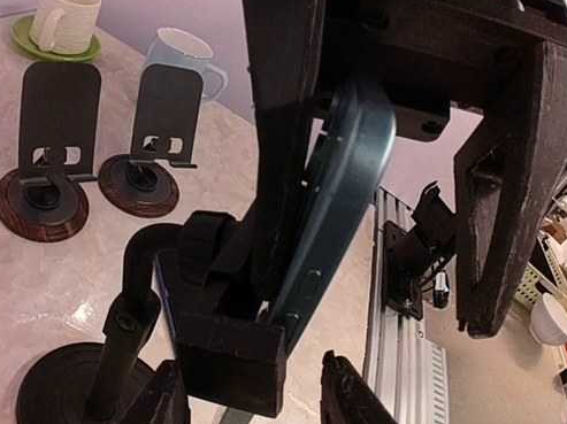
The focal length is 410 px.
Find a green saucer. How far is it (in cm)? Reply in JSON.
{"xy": [22, 27], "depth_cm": 53.9}
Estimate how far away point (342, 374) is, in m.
0.080
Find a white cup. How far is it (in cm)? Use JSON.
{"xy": [66, 18], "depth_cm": 50.8}
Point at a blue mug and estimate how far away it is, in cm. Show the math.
Pixel: (175, 47)
Edges: (153, 43), (227, 82)
Apparent size = sqrt((227 - 153)^2 + (82 - 43)^2) = 84 px
Actual size ≈ 11.2 cm
Distance = focal length * actual size / apparent size = 410 * 11.2 / 84 = 54.7 cm
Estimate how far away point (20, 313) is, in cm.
26.3
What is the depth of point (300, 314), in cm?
9.5
